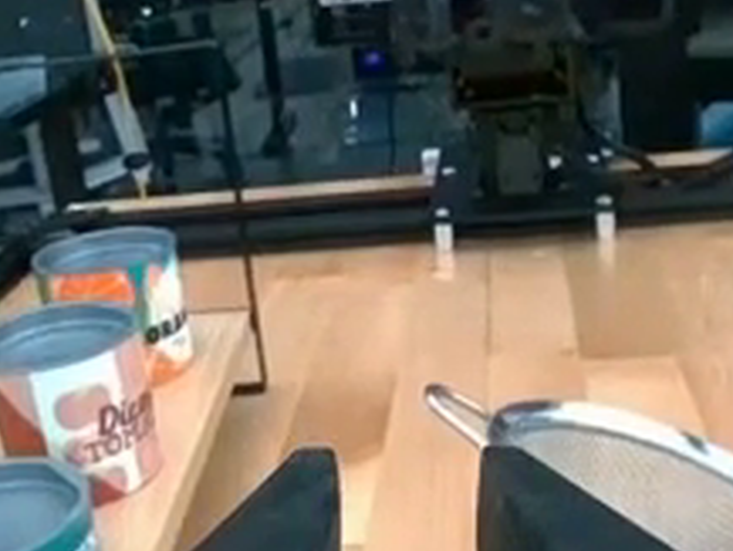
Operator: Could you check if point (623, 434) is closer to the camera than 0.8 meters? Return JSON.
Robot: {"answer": true}
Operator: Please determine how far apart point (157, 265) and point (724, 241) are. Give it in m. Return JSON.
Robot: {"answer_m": 0.384}
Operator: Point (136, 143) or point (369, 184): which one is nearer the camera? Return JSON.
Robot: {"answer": "point (369, 184)"}
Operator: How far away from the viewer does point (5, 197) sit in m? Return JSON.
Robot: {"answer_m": 2.837}
